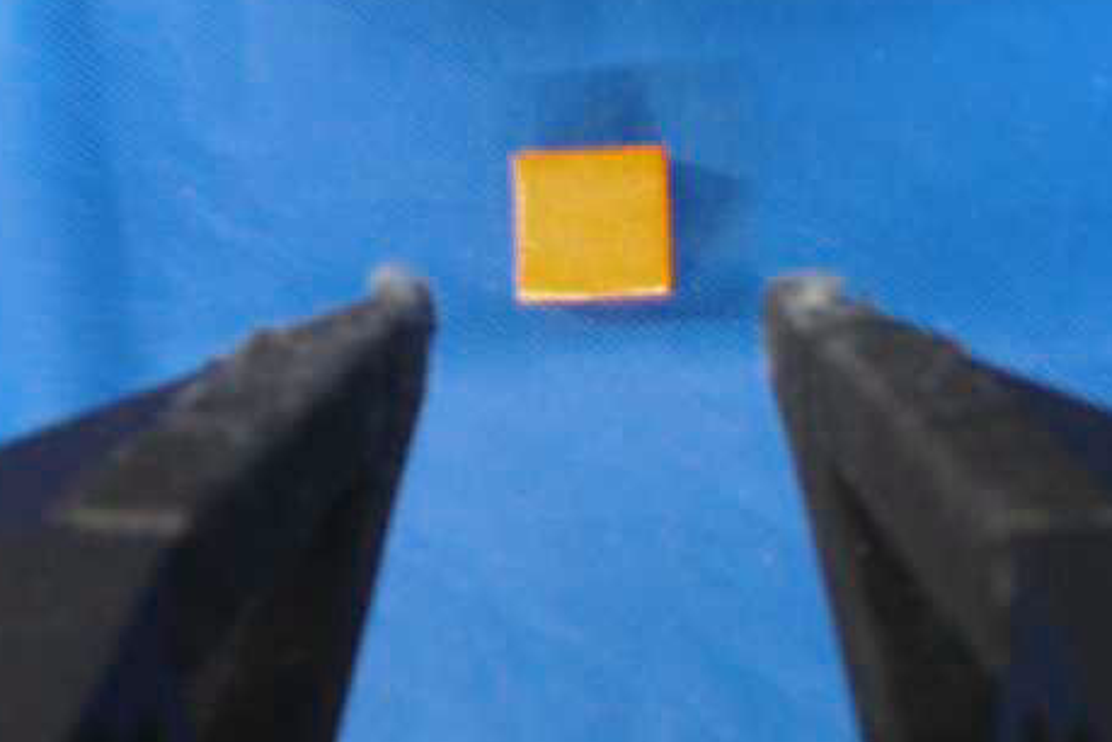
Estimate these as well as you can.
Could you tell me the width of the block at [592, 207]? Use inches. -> 1.0
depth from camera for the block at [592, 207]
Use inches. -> 10.3
